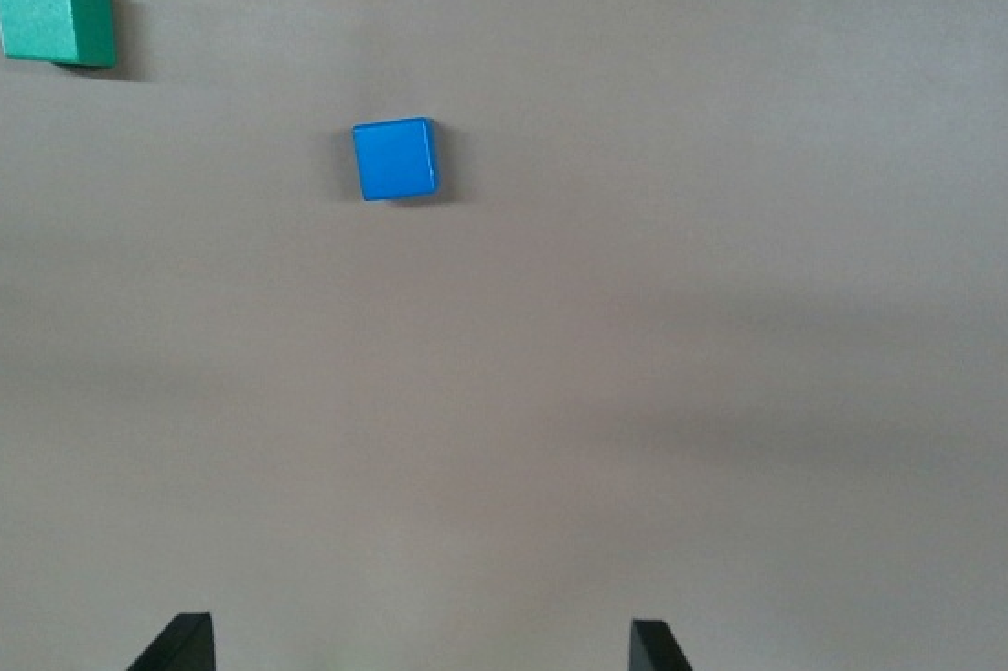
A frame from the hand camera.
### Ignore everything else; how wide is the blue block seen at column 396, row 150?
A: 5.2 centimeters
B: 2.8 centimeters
A

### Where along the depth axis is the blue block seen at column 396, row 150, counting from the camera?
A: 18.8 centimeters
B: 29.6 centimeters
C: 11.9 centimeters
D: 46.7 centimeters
D

